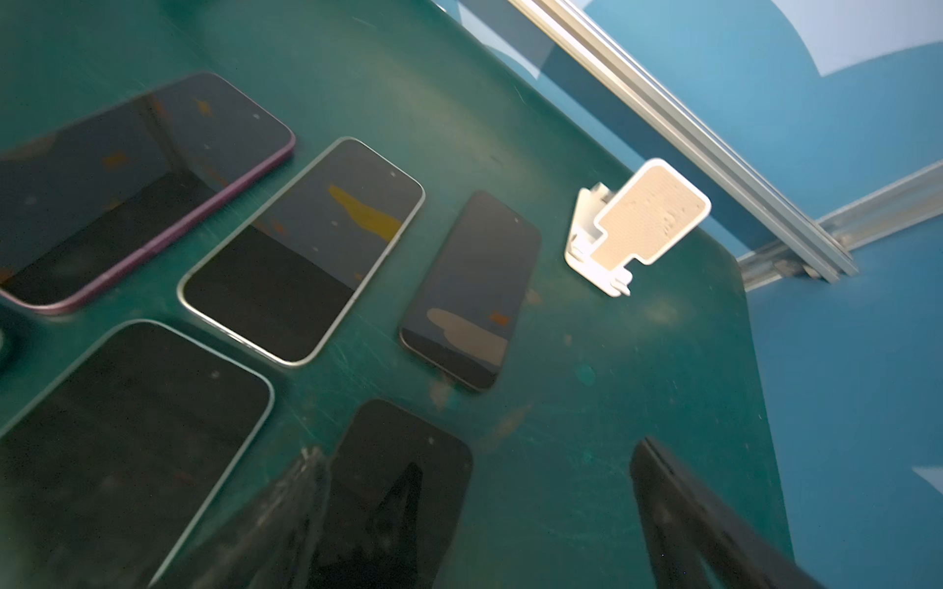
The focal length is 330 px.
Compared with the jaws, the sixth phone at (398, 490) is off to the left.
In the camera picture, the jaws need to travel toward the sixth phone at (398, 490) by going down.
